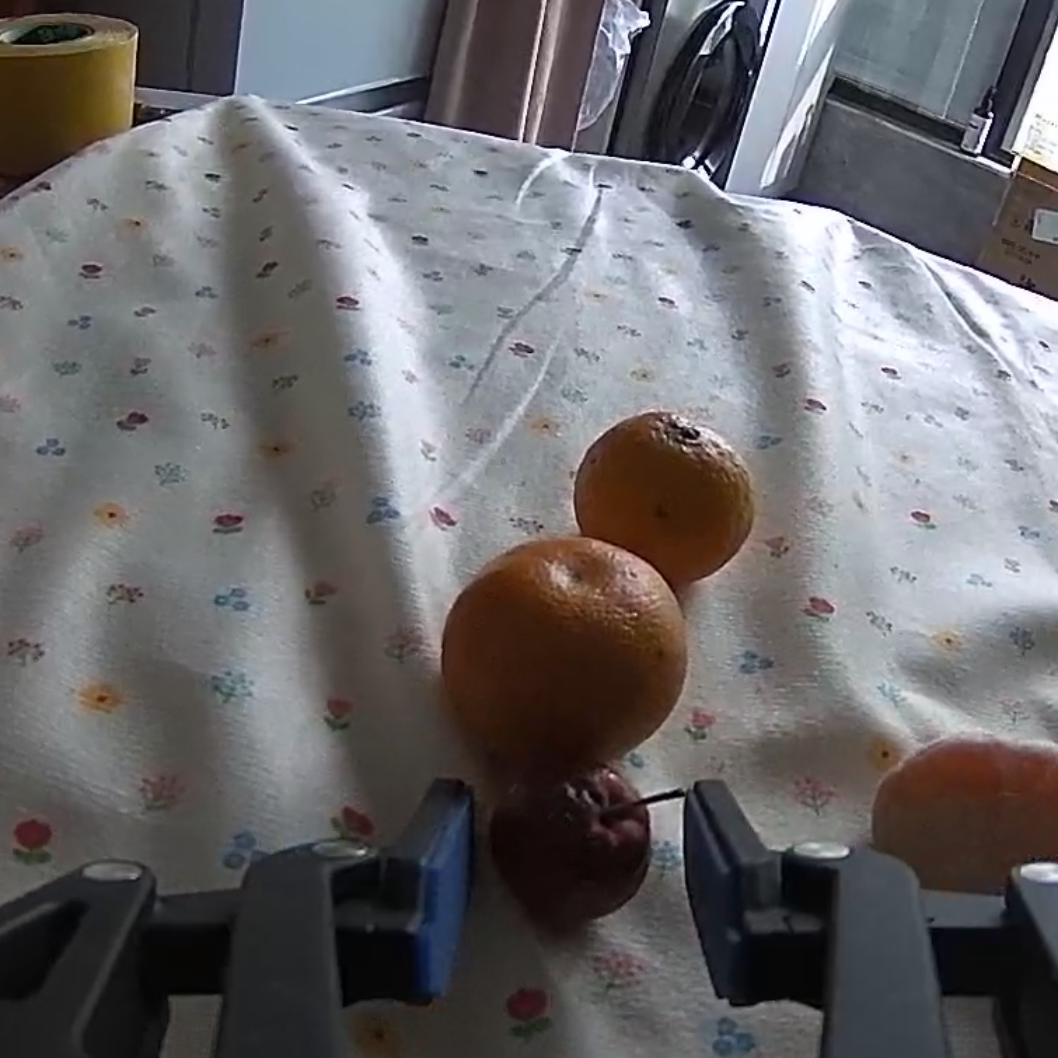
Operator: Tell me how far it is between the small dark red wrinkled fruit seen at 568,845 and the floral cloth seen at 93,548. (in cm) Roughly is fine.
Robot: About 12 cm, straight-line.
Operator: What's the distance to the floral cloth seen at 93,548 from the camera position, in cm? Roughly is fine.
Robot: Close to 20 cm.
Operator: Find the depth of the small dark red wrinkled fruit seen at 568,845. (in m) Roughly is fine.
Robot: I'd say 0.15 m.
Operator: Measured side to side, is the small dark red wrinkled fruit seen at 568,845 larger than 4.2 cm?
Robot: no
